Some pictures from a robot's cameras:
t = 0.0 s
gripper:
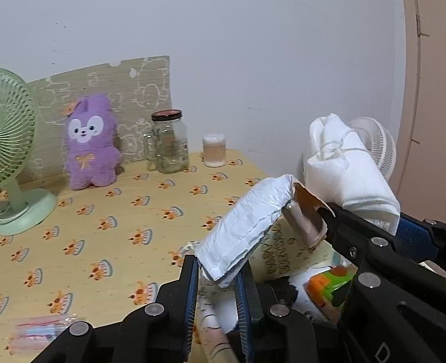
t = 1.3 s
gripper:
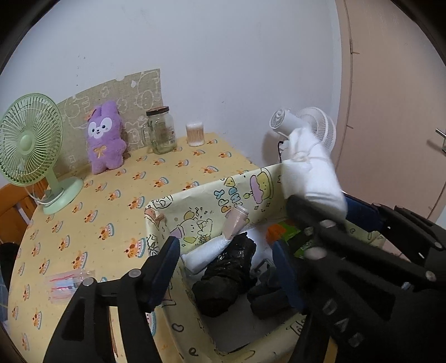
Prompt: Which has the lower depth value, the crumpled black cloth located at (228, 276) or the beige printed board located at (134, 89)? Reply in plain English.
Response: The crumpled black cloth is nearer the lens.

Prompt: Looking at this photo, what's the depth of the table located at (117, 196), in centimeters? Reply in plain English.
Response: 33.2 cm, roughly.

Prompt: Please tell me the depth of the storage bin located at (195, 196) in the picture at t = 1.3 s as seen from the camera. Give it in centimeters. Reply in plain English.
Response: About 16.4 cm.

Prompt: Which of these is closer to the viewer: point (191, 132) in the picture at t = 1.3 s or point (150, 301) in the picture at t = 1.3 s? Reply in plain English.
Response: Point (150, 301) in the picture at t = 1.3 s is closer to the camera.

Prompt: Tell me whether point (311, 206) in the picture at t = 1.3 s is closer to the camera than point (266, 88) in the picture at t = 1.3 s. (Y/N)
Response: Y.

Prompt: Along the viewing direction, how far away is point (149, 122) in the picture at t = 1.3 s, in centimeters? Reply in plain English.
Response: Its depth is about 43.5 cm.

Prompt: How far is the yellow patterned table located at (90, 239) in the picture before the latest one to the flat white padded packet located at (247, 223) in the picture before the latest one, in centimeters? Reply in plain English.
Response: Around 34.5 cm.

